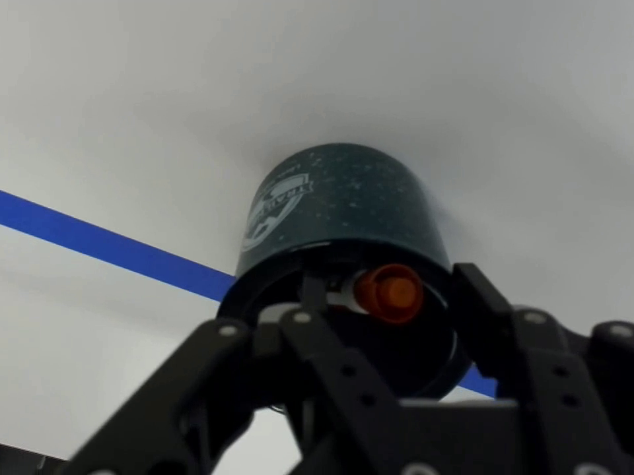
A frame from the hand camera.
The camera sees the point at (382,176) at a depth of 21.6 centimeters.
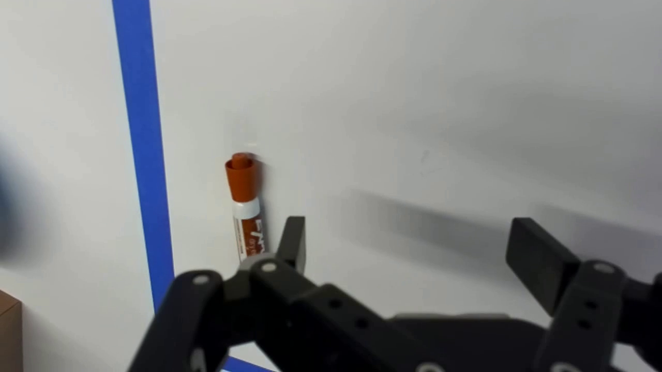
The camera sees the point at (211,189) at a depth of 25.2 centimeters.
